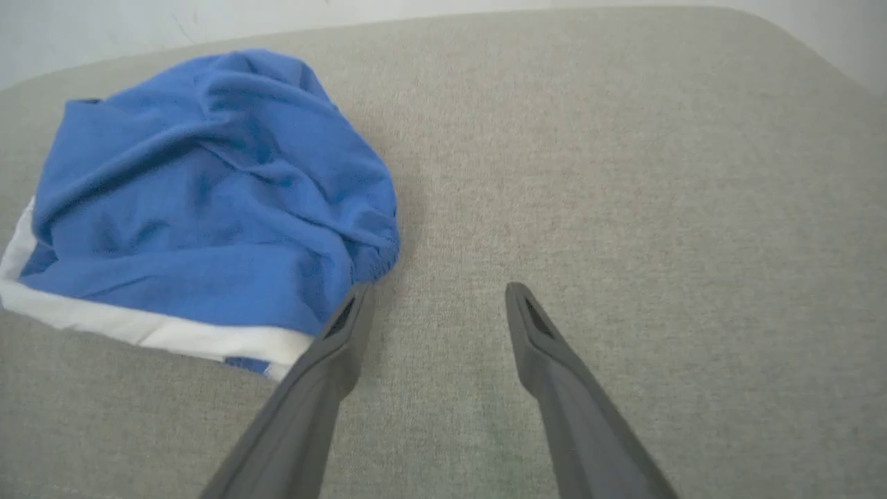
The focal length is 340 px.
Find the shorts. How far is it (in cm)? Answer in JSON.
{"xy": [207, 201], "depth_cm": 14.0}
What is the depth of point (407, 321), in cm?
16.3
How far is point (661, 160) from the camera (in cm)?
20.0
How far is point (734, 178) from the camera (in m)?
0.190
